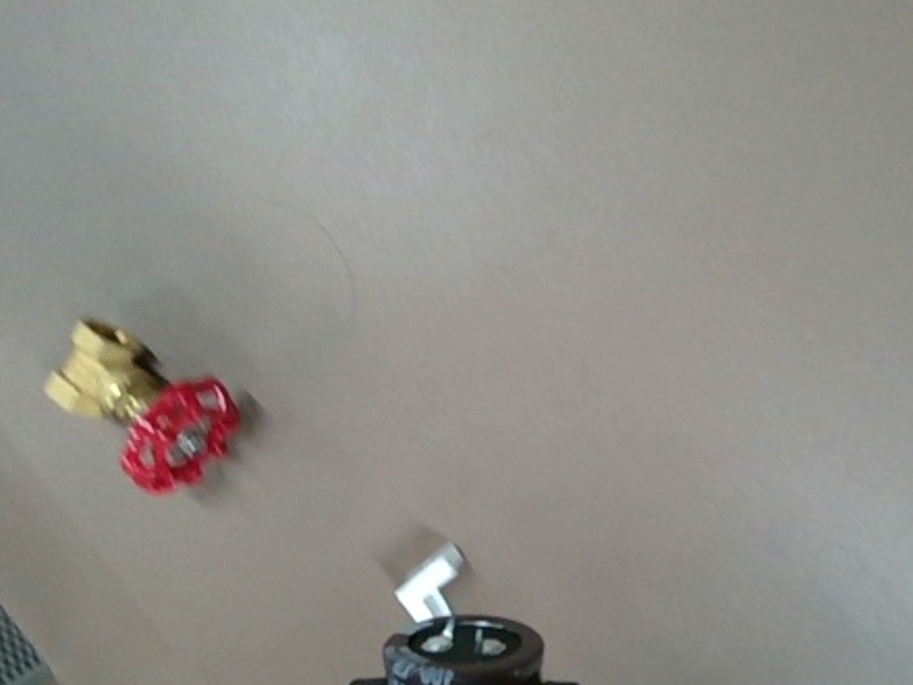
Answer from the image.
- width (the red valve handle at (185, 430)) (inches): 2
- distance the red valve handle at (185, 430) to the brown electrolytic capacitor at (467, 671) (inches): 8
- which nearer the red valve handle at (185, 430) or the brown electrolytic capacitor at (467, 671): brown electrolytic capacitor
